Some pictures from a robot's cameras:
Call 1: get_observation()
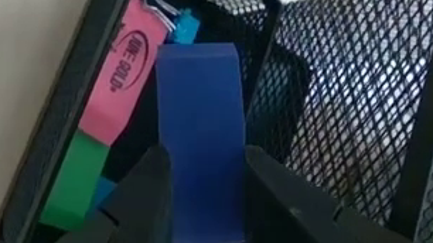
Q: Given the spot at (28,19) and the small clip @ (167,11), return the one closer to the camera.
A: The spot at (28,19).
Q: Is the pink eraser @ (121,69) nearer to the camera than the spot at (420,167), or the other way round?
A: The spot at (420,167).
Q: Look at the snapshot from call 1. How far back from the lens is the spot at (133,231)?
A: 0.067m.
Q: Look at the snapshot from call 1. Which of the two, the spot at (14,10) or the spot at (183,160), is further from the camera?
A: The spot at (14,10).
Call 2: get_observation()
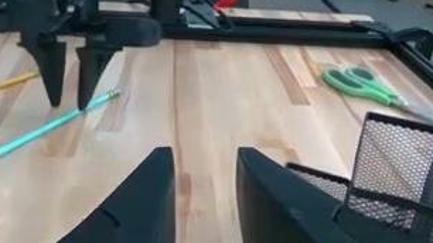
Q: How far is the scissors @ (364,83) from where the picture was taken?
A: 0.623m.
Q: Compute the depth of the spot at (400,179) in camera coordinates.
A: 0.341m.
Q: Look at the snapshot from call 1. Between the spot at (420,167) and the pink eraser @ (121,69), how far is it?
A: 0.095m.
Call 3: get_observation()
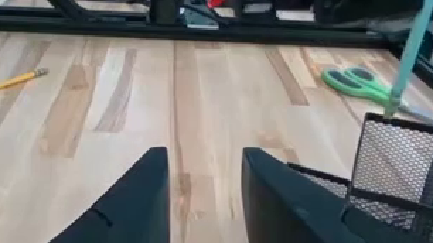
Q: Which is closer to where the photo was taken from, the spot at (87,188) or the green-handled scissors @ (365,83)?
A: The spot at (87,188).
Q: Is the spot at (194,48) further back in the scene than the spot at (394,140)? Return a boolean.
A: True
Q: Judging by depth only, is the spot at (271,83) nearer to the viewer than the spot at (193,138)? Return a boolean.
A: False
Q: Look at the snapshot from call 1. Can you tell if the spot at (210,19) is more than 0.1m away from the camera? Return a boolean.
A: True
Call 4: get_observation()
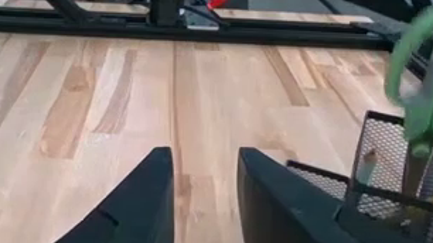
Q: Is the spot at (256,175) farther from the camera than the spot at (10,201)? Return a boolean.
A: False
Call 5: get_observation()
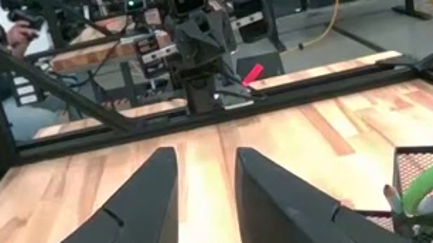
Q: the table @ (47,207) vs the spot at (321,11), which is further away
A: The spot at (321,11).
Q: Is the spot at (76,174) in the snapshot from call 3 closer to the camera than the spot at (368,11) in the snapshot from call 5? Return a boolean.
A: True
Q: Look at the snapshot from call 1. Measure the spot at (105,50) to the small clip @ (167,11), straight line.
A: 0.046m.
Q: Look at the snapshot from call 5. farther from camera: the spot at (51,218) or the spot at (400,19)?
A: The spot at (400,19).
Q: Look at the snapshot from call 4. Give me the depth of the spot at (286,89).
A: 0.607m.
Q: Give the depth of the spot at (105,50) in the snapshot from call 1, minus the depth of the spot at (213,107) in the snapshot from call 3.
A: -0.414m.
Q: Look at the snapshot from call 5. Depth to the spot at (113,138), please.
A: 0.788m.
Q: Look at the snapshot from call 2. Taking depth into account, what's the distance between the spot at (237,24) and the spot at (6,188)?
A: 0.490m.
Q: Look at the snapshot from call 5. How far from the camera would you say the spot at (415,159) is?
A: 0.390m.
